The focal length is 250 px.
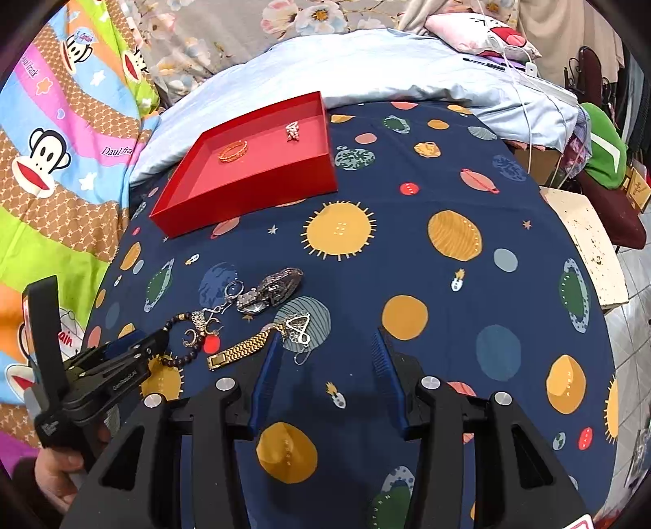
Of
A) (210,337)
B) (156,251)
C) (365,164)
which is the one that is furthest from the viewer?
(156,251)

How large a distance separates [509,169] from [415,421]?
313mm

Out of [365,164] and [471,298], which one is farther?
[365,164]

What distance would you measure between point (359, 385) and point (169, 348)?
0.190 metres

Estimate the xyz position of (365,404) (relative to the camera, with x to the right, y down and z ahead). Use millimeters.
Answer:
(26, 88, 153)

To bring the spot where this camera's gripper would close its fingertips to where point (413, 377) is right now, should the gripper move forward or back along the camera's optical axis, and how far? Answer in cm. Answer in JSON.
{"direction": "back", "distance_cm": 4.7}

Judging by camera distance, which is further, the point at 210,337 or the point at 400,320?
the point at 210,337

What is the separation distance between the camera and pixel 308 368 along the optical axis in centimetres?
17.6

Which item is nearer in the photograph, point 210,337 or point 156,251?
point 210,337

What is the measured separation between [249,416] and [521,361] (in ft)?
0.598

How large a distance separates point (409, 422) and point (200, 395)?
0.218ft

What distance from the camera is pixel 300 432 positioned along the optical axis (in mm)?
152

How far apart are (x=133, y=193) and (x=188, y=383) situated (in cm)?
53.3

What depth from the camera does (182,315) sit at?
224mm

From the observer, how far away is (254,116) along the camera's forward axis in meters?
0.377

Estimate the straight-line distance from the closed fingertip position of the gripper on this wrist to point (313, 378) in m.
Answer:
0.058

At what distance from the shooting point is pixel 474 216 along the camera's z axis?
20.9 cm

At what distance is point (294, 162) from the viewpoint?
0.226 metres

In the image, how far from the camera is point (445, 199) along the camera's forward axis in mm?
226

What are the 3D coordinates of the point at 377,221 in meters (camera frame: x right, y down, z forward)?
(0.047, -0.050, 0.230)

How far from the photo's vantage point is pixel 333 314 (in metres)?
0.194

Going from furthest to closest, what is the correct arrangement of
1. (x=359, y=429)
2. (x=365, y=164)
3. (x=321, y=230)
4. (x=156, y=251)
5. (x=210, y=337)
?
(x=156, y=251) → (x=365, y=164) → (x=321, y=230) → (x=210, y=337) → (x=359, y=429)

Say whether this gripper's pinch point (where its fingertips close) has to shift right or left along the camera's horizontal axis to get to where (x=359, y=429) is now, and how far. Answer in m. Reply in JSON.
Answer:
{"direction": "right", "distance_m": 0.020}

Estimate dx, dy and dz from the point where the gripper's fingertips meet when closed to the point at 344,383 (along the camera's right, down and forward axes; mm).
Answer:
(11, 40, 36)

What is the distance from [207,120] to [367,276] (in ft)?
1.787

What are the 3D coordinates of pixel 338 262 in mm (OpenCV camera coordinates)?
(10, -10, 218)

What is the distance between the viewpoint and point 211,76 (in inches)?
33.12
